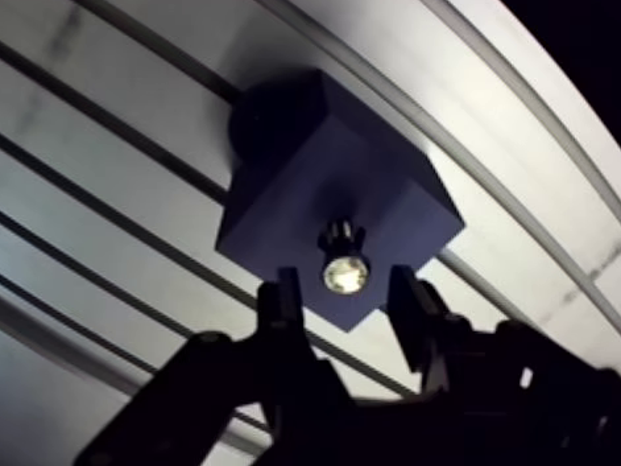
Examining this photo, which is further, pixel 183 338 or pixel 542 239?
pixel 183 338

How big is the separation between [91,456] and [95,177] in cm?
21.0

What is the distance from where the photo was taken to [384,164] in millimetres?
188

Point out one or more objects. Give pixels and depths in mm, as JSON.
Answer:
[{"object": "dark blue block", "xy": [319, 168], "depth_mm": 188}]

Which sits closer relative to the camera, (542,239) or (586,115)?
(586,115)

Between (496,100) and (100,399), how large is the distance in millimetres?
339

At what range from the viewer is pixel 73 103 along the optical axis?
0.243 m

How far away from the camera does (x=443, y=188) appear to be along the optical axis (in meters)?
0.224

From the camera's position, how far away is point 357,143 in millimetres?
183

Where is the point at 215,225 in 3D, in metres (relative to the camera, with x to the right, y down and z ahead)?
(-0.053, -0.004, 0.281)

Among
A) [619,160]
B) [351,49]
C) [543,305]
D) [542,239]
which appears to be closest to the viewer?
[351,49]

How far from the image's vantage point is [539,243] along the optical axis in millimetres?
297

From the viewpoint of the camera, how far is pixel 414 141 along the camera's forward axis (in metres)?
0.256

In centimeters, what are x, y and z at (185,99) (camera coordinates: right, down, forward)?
(-6.2, -6.7, 24.2)

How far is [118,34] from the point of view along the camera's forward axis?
0.222 metres

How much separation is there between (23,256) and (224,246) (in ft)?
0.570

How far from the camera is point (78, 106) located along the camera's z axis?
0.244 m

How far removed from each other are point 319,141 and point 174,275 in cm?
15.7
